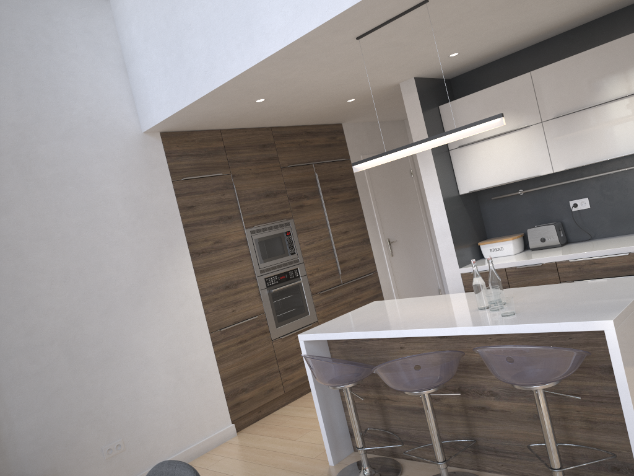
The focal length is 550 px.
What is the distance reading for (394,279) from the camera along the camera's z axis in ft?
20.2

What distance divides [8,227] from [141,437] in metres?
1.68

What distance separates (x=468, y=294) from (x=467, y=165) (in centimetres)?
166

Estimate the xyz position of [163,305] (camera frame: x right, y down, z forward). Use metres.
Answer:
(-1.16, 0.51, 4.14)

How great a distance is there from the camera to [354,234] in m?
5.82

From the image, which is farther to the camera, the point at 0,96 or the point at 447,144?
the point at 447,144

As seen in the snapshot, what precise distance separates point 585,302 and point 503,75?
2747 mm

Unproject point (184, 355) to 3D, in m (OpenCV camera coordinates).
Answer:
(-1.01, 0.90, 4.21)

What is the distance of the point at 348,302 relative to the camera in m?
5.60

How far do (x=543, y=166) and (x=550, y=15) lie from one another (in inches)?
43.8

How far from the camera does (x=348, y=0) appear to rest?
273 cm

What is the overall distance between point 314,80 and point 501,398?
8.04 feet

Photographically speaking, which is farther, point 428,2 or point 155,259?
point 155,259

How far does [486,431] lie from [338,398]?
101cm

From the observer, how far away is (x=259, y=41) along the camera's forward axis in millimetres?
3206

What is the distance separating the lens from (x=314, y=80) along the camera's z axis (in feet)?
13.0

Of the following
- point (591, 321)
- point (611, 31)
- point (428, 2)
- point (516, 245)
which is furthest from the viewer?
point (516, 245)

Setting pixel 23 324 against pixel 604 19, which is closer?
pixel 23 324

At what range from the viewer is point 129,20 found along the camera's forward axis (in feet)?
13.4

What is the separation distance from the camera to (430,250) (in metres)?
6.78

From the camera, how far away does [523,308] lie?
2.70m

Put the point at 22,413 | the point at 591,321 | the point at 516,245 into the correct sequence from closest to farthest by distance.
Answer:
the point at 591,321
the point at 22,413
the point at 516,245

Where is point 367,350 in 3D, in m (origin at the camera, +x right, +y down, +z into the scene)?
(0.31, 0.68, 3.34)
